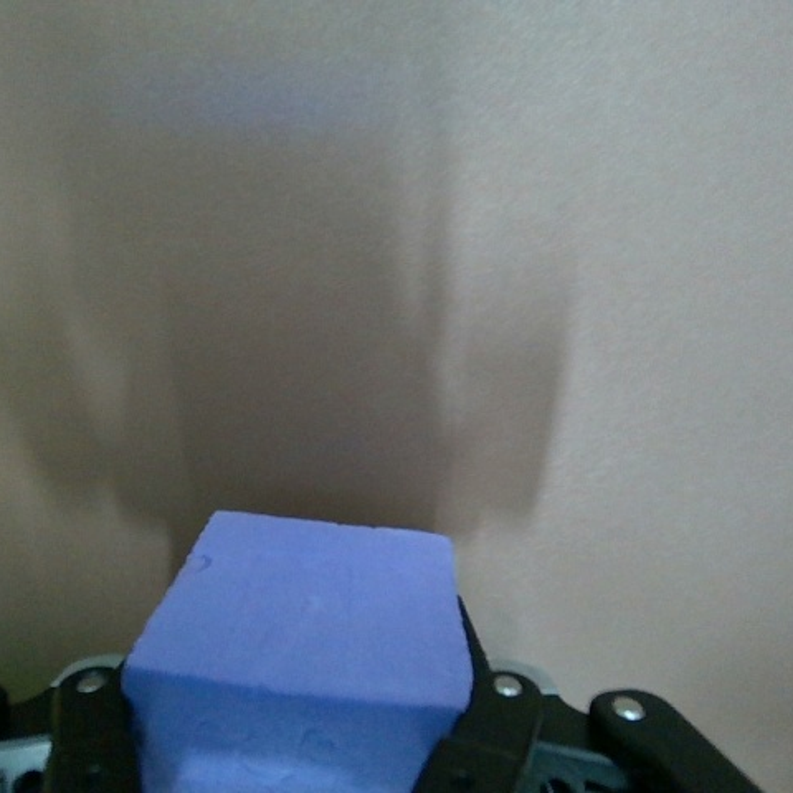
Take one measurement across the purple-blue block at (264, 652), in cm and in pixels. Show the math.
Actual span: about 5.8 cm
Opposite edges: (132, 652), (466, 652)
Span in pixels = 466 - 132 = 334 px
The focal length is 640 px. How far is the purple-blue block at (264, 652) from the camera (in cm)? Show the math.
Depth = focal length * actual span / span in pixels = 640 * 5.8 / 334 = 11.1 cm
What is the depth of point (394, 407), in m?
0.16
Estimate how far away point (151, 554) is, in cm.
17.5
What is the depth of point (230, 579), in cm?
13.0
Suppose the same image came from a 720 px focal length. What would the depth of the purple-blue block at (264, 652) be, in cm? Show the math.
Depth = focal length * actual span / span in pixels = 720 * 5.8 / 334 = 12.5 cm
